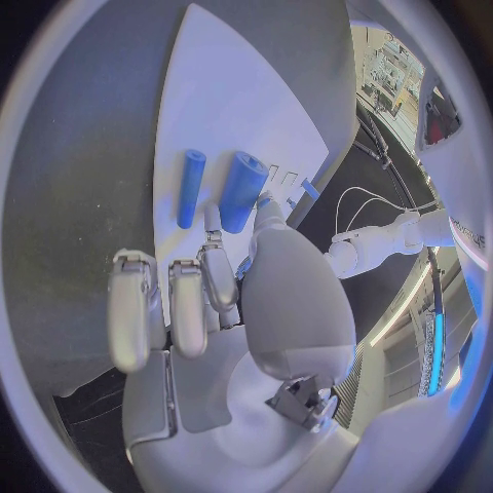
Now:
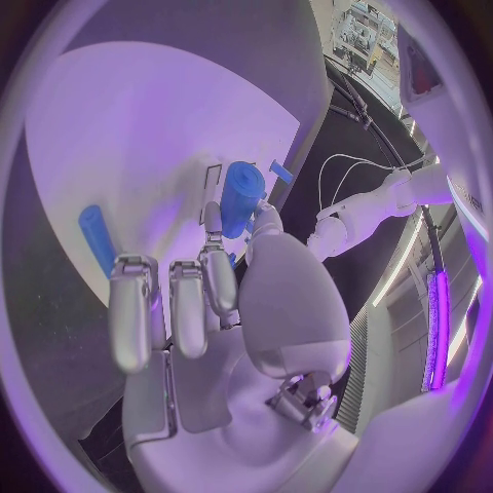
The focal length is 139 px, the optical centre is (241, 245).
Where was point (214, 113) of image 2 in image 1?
[281, 124]
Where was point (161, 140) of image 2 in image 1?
[249, 127]
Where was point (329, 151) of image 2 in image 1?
[348, 184]
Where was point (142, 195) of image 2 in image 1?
[223, 161]
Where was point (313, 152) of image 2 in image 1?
[334, 181]
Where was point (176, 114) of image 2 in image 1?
[263, 114]
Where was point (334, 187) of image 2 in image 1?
[349, 217]
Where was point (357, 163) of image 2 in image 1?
[373, 199]
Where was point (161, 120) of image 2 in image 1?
[254, 113]
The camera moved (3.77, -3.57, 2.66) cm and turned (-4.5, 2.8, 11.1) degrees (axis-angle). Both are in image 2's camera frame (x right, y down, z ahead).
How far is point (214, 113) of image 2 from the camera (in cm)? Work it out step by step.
Same point in image 1: (281, 124)
Lens distortion: too large to triangulate
Estimated depth: about 9.1 cm
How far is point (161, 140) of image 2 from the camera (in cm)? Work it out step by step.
Same point in image 1: (249, 127)
Lens distortion: too large to triangulate
Estimated depth: about 7.2 cm
